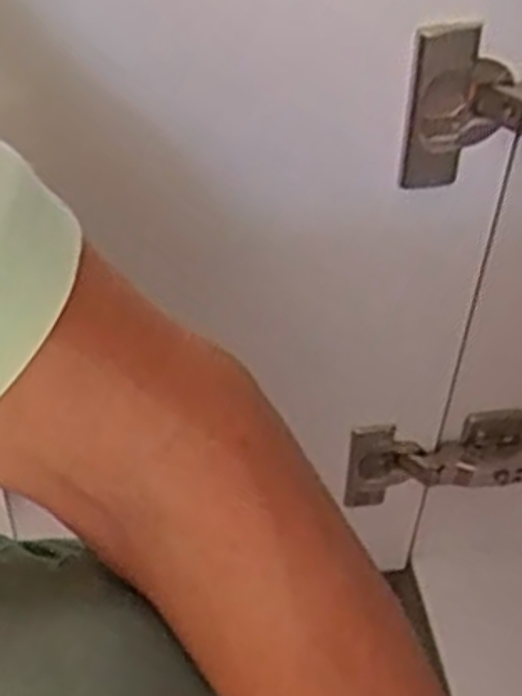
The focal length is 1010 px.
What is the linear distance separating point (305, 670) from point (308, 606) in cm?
1.9

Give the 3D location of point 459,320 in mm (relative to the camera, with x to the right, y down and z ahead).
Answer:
(106, -12, 567)

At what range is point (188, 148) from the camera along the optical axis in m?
0.553

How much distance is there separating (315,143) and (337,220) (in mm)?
53

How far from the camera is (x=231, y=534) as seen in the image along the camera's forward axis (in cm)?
25.5

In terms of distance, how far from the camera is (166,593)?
266mm

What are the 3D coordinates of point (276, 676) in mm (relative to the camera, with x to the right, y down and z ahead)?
(5, 88, 263)

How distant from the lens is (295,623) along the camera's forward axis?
10.27 inches

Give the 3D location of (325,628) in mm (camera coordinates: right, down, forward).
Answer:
(17, 74, 263)

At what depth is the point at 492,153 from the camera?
440 mm

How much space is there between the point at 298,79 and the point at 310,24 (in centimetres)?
3.7

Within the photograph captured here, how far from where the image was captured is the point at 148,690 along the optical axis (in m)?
0.259

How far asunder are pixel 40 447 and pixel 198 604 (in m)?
0.059

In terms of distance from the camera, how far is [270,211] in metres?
0.557

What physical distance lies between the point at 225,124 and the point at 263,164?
0.027m

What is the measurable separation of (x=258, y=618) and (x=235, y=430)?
0.163ft

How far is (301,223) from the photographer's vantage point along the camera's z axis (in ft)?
1.807

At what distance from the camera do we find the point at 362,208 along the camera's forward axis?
20.42 inches
